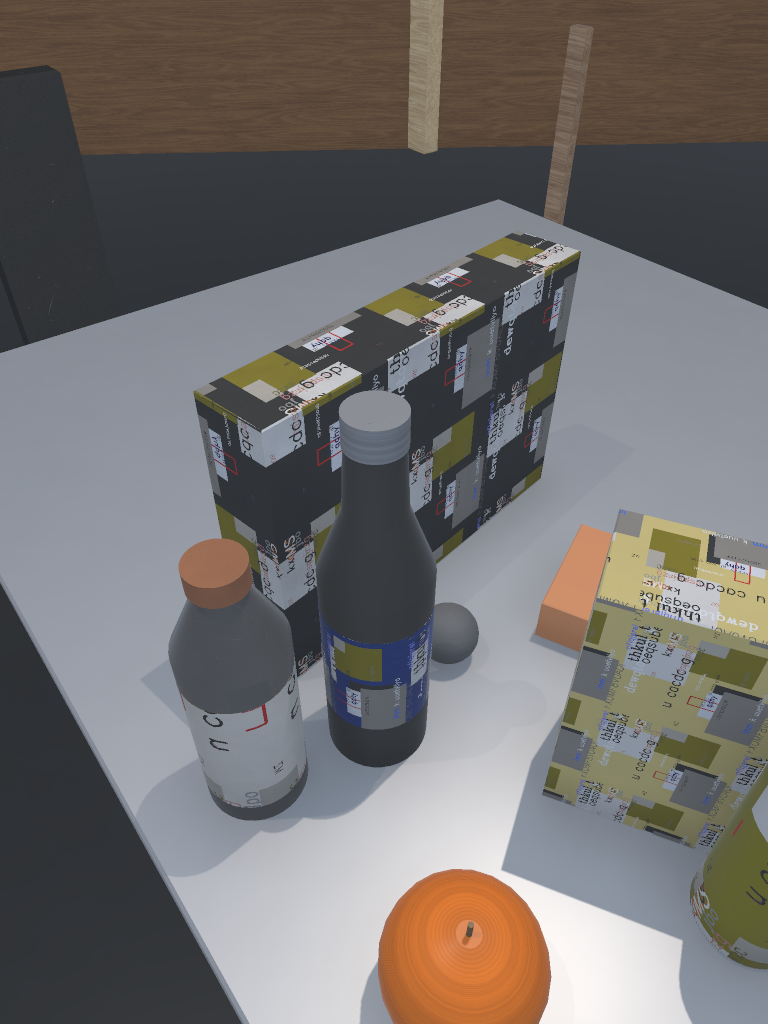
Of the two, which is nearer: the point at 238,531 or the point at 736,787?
the point at 736,787

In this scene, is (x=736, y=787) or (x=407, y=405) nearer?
(x=407, y=405)

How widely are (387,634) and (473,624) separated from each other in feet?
0.43

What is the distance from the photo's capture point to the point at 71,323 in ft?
4.58

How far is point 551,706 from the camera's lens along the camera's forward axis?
0.48 metres

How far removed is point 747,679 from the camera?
31.9 cm

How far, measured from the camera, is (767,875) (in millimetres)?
319

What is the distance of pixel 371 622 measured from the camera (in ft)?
1.18

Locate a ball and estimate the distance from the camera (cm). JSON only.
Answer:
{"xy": [453, 633], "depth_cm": 47.7}

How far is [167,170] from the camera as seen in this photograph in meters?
3.20

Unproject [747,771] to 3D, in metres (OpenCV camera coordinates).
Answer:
(0.169, 0.121, 0.355)

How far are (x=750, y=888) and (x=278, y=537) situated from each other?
274 mm

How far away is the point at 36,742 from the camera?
3.934 feet

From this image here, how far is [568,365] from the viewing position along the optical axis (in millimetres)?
782

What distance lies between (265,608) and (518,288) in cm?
26.2

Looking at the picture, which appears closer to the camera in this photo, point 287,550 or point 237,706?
point 237,706

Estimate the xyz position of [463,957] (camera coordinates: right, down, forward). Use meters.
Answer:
(0.032, 0.181, 0.309)

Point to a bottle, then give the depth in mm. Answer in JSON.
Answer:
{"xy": [376, 590], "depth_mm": 351}

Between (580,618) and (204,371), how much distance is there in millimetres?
469
